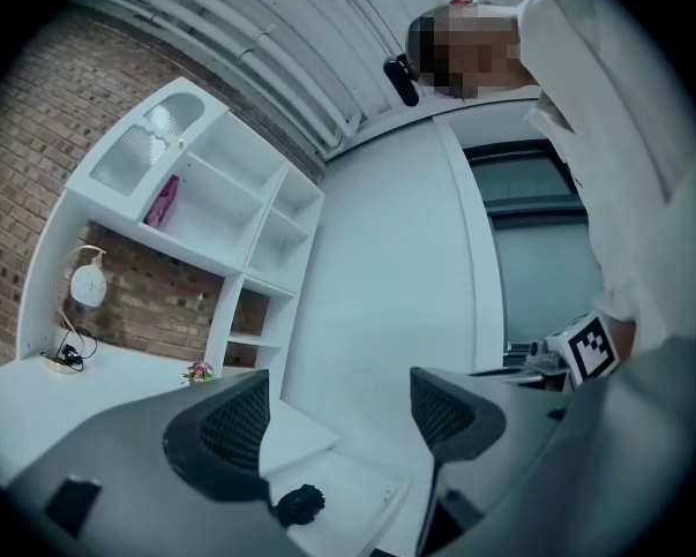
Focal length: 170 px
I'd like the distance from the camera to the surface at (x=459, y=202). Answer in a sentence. From the lens, the surface at (x=459, y=202) is about 71.0 cm away.
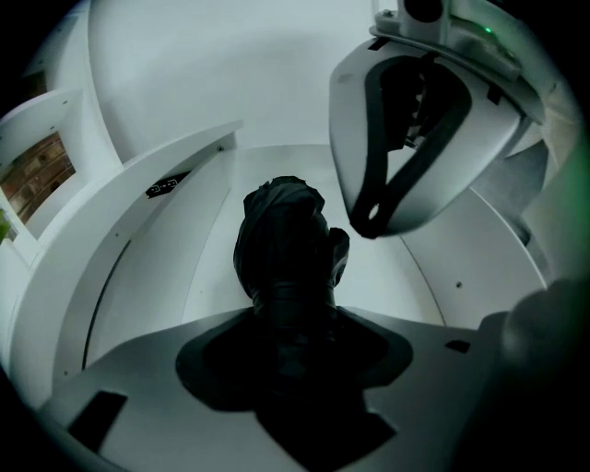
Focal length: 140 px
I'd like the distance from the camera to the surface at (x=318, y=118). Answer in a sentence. From the lens, the surface at (x=318, y=118) is about 35.4 cm away.
